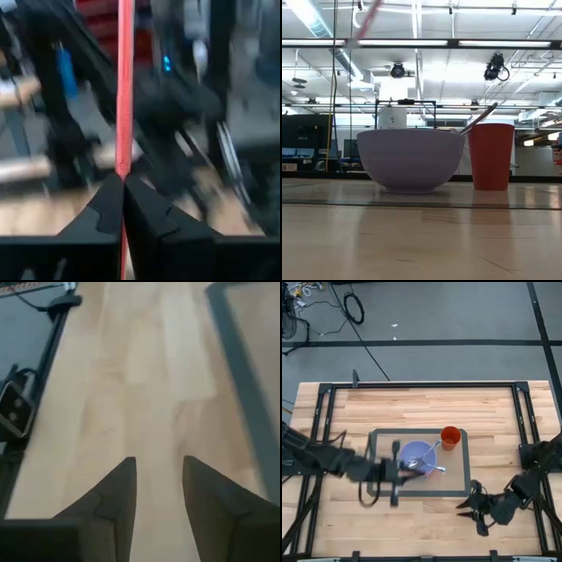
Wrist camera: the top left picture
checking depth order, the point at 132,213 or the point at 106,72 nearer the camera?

the point at 132,213

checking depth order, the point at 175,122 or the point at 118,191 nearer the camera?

the point at 118,191

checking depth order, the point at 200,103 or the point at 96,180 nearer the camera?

the point at 200,103

